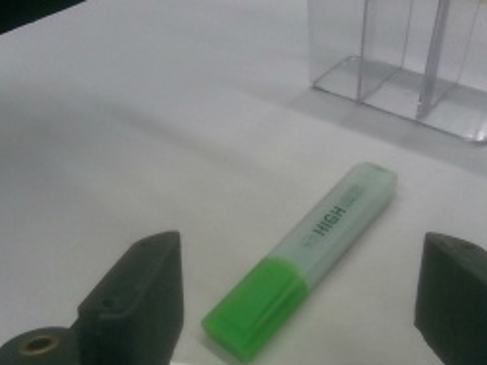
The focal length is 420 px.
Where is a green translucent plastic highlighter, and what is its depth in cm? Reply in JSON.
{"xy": [261, 302], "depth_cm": 16.6}
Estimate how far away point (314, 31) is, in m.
0.27
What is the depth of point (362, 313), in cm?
17.3
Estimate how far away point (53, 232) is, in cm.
22.1
